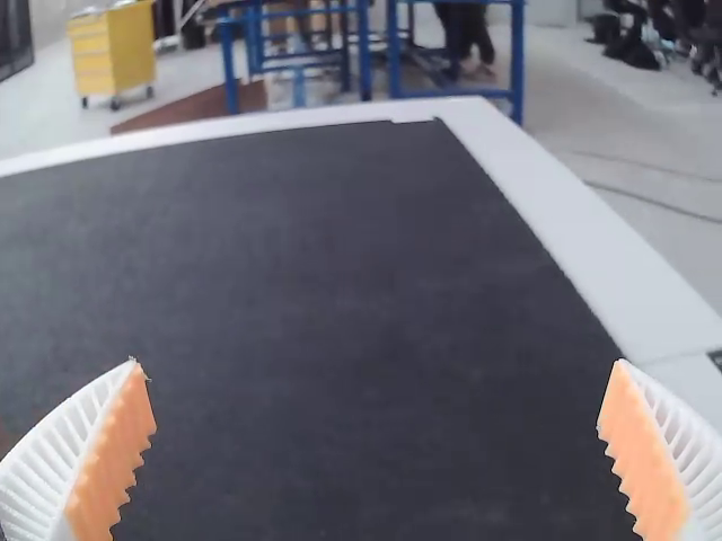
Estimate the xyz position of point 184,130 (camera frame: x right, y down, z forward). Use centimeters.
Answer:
(-31.9, -26.6, 100.3)

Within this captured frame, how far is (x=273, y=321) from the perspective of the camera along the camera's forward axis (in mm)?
479

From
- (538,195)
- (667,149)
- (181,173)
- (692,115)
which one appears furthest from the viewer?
(692,115)

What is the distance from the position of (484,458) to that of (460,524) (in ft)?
0.173

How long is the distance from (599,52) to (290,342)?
697.9cm

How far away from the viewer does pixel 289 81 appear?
4.515 metres

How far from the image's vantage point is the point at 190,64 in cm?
585.4

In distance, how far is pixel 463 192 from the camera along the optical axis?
0.690 m

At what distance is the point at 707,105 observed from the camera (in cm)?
449.3

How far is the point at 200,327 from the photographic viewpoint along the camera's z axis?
18.74 inches

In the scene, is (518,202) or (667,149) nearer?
(518,202)

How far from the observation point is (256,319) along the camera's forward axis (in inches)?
19.05

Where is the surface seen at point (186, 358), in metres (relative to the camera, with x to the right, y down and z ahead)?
(-0.135, 0.056, 0.440)

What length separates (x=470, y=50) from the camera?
455.8 cm

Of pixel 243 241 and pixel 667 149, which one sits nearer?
pixel 243 241

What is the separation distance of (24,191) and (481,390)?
29.80 inches

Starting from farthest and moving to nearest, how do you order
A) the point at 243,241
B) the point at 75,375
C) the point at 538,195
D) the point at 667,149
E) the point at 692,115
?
the point at 692,115 > the point at 667,149 > the point at 538,195 > the point at 243,241 > the point at 75,375

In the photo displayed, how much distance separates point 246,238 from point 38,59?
8481 mm

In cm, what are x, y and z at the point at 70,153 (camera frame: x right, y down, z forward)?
(-53.1, -23.2, 96.3)

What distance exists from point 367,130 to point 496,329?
1.775 ft

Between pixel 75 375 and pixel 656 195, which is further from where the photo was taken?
pixel 656 195

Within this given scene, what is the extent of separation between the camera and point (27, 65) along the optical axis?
6.713 meters

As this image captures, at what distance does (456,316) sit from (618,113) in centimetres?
415.8
